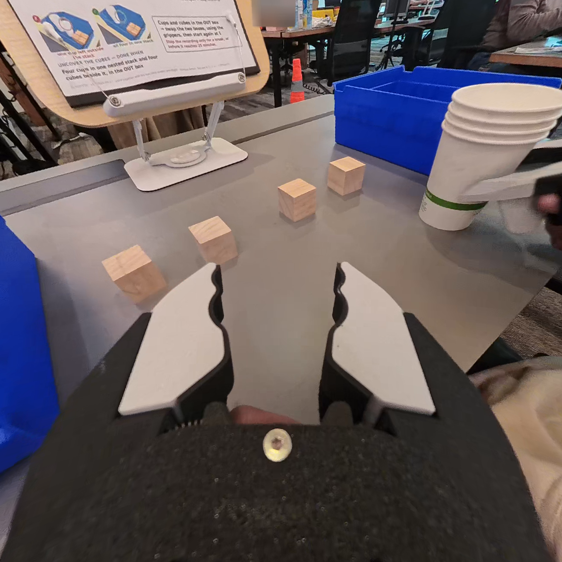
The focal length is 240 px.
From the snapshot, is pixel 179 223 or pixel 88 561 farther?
pixel 179 223

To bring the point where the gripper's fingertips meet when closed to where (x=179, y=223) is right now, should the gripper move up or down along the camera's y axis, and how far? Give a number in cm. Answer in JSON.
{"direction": "up", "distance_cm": 7.6}

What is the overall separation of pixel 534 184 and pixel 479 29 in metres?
2.334

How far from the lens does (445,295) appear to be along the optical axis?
0.237 metres

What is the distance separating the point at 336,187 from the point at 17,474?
1.464 ft

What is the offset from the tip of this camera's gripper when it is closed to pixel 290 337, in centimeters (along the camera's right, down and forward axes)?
(1.0, 6.2, 7.4)

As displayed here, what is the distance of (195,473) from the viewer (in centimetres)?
4.5

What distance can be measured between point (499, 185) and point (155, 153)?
603 millimetres

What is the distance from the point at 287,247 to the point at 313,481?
26.9cm

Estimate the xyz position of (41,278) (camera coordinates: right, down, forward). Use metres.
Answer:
(-0.295, -0.003, 0.290)

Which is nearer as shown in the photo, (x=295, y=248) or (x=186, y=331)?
(x=186, y=331)

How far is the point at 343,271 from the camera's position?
114mm

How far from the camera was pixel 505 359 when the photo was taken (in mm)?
338

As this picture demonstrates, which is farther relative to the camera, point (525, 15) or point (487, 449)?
point (525, 15)

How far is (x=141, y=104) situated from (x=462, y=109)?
0.382 meters

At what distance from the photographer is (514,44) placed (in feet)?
4.597

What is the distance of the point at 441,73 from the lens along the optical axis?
46.8 cm

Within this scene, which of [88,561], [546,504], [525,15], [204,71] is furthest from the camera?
[525,15]

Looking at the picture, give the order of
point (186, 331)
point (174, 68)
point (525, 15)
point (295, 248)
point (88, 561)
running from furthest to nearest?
1. point (525, 15)
2. point (174, 68)
3. point (295, 248)
4. point (186, 331)
5. point (88, 561)

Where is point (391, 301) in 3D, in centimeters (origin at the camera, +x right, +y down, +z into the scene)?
(4.5, 0.8, 9.5)

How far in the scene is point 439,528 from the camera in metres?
0.039

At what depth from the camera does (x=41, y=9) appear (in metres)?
0.272

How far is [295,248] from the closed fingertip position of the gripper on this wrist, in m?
0.159

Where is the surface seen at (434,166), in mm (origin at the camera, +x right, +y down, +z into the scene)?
(180, -133, 276)

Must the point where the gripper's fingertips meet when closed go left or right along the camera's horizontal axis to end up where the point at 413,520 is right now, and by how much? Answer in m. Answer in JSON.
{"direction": "right", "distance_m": 0.023}

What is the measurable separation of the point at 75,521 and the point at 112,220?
42.1 cm

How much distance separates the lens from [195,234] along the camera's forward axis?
0.871 feet
